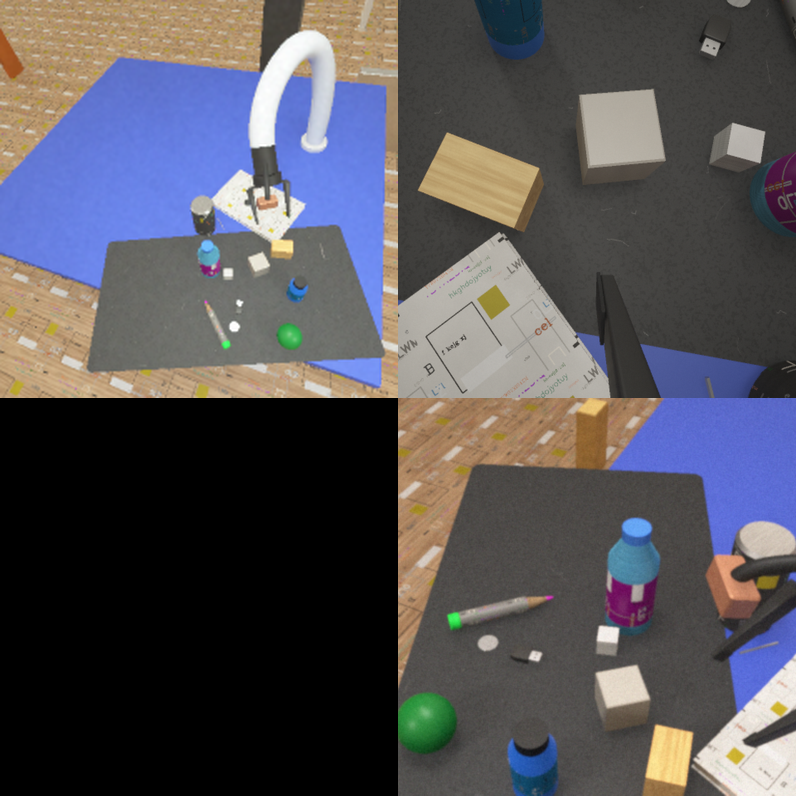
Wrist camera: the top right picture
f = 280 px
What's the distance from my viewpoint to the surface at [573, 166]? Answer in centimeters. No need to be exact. It's roughly 20 cm from the lens.
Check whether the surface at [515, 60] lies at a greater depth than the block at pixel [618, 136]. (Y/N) Y
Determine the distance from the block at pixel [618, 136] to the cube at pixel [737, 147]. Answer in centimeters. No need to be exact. My estimate is 8 cm.
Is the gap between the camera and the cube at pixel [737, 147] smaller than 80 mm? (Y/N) N
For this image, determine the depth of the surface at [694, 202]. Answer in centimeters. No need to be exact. That's 20 cm.
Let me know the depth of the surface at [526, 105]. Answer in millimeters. Maybe 200 mm.
